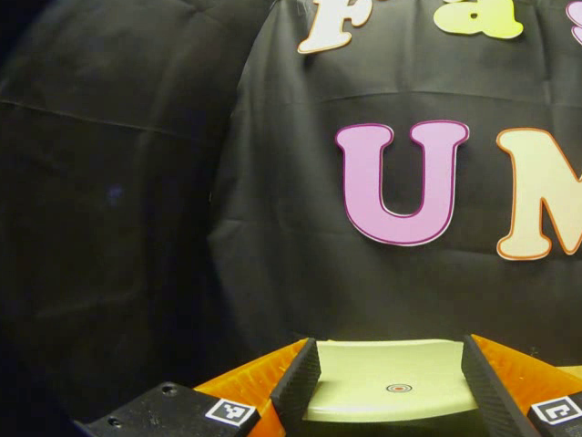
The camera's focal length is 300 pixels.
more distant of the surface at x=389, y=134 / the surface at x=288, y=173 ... The surface at x=288, y=173.
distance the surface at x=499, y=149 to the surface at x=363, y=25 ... 51.7 centimetres.
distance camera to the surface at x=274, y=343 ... 78.8 centimetres.
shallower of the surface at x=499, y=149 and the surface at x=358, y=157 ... The surface at x=499, y=149.
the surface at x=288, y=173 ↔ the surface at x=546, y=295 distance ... 68.3 centimetres.
